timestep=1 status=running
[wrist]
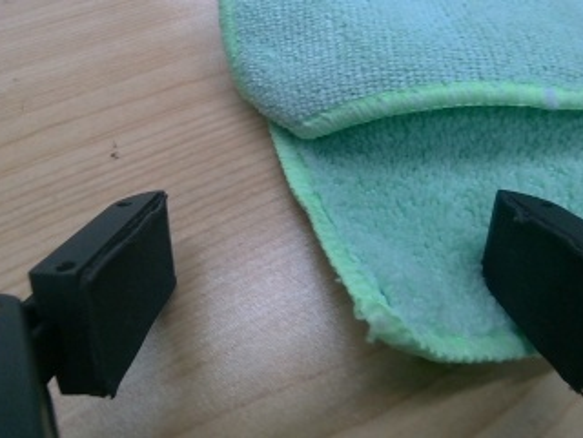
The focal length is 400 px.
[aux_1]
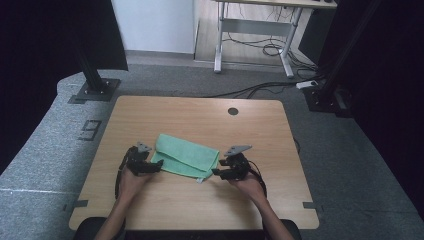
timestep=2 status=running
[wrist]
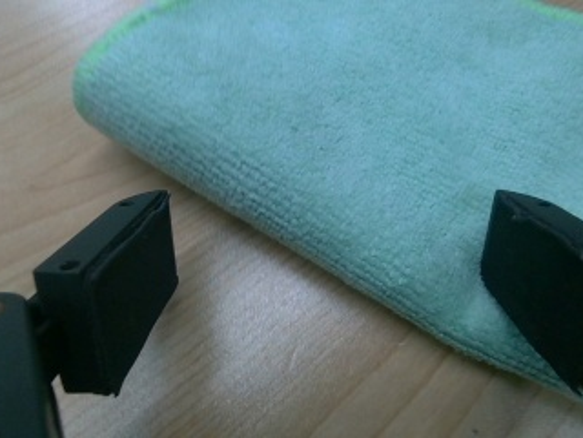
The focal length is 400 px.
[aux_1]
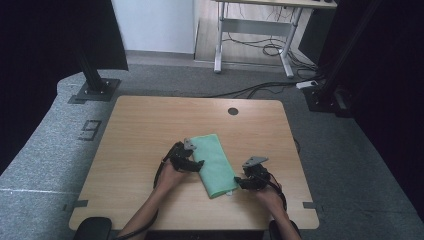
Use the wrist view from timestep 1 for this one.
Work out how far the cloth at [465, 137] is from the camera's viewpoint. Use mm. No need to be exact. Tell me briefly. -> The distance between the lens and the cloth at [465, 137] is 100 mm.
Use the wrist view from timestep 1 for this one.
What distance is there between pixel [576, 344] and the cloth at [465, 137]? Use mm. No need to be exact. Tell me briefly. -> Taking depth into account, pixel [576, 344] and the cloth at [465, 137] are 54 mm apart.
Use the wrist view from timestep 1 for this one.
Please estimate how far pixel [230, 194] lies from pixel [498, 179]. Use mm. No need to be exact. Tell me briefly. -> The actual distance between pixel [230, 194] and pixel [498, 179] is close to 73 mm.
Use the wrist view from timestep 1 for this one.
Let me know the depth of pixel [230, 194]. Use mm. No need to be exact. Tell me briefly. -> In camera coordinates, pixel [230, 194] has a depth of 114 mm.
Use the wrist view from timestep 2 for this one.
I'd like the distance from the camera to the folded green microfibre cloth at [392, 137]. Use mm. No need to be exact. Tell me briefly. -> The distance from the camera to the folded green microfibre cloth at [392, 137] is 103 mm.
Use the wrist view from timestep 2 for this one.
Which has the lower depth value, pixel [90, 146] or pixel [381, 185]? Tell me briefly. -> From the camera's viewpoint, the closer of pixel [90, 146] and pixel [381, 185] is pixel [381, 185].
